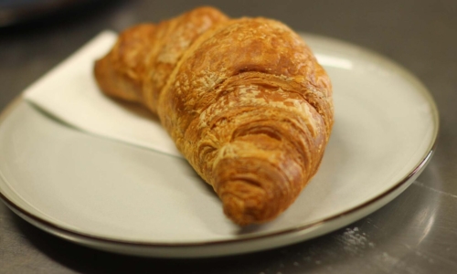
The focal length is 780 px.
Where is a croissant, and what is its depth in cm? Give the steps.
Position in the image: (229, 102)
Opposite edges: (134, 26), (315, 172)
Apparent size = √((315 − 134)² + (172 − 26)²) = 233 px
True size ≈ 10.9 cm
Distance = focal length × true size / apparent size = 780 × 10.9 / 233 = 36.5 cm
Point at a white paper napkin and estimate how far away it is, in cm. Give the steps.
Position in the image: (91, 104)
Opposite edges: (49, 71), (179, 155)
Apparent size = √((179 − 49)² + (155 − 71)²) = 155 px
True size ≈ 9.1 cm
Distance = focal length × true size / apparent size = 780 × 9.1 / 155 = 45.8 cm
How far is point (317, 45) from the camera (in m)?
0.48
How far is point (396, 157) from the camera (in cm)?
37.6
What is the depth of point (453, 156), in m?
0.41
